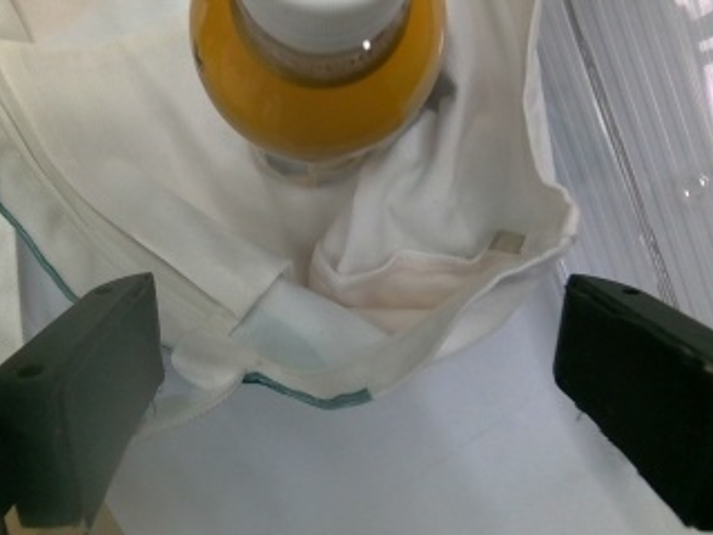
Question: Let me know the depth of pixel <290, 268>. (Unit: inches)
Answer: 7.6 in or so.

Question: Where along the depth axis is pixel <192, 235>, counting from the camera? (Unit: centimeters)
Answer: The depth is 18.2 cm.

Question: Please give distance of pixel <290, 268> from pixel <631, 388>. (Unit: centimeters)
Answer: 13.4 cm

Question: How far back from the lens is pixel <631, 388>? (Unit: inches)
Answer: It's 3.3 in away.

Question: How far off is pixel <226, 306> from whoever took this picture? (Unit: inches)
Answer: Its depth is about 6.8 in.

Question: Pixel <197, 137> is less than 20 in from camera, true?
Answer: Yes.

